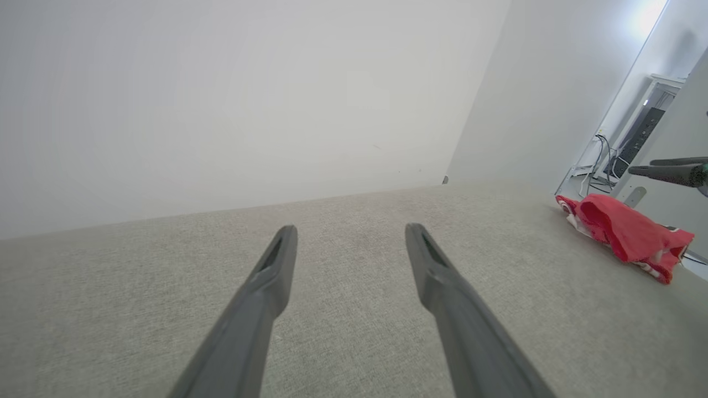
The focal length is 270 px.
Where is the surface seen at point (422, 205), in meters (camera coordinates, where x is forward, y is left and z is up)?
(0.390, -0.100, -0.024)

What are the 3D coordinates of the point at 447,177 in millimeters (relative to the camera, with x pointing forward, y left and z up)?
(759, -264, 30)

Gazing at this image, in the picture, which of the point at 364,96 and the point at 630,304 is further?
the point at 364,96

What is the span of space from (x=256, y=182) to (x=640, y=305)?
53.2 centimetres

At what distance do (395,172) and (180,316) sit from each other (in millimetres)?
522

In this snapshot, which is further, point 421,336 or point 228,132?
point 228,132

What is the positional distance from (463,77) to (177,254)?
2.106 feet

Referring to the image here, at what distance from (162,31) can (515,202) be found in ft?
1.806

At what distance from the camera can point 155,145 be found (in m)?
0.378

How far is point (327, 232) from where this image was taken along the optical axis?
1.012 ft

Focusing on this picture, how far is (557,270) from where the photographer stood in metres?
0.293

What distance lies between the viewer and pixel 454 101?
2.111ft

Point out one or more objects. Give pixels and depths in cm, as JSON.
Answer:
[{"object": "garment", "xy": [624, 232], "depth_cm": 33.6}]

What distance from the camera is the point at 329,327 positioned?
20.5cm

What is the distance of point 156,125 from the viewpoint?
368 mm

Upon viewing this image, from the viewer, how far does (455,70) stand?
0.598 meters

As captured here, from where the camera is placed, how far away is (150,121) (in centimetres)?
36.2

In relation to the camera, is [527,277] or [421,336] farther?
[527,277]
